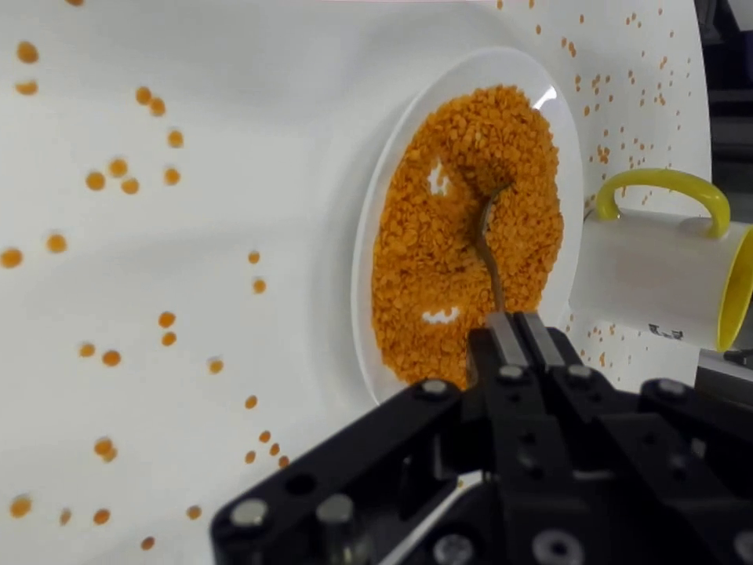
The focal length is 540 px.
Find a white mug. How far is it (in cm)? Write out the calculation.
Position in the image: (668, 265)
Opposite edges: (647, 330), (692, 175)
Size in the image = √((692 − 647)² + (330 − 175)²) = 161 px
Real size ≈ 9.9 cm
Distance from the camera = focal length × real size ÷ size in the image = 540 × 9.9 ÷ 161 = 33.2 cm
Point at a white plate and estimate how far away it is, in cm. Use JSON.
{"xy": [500, 65], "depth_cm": 23.6}
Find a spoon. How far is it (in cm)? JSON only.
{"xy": [487, 210], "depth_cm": 24.9}
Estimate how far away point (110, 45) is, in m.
0.136
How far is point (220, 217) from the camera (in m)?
0.168
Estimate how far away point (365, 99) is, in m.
0.201
